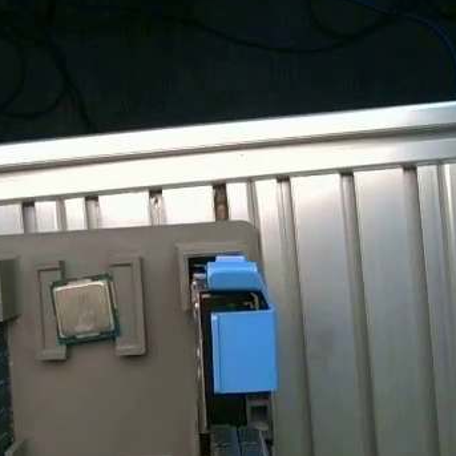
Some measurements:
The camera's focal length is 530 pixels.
the grey holder block seen at (87, 414) z-depth (meters): 0.321
closest to lens, the processor chip seen at (83, 309) or the disk seen at (243, 346): disk
grip width for the processor chip seen at (83, 309) (meters): 0.036
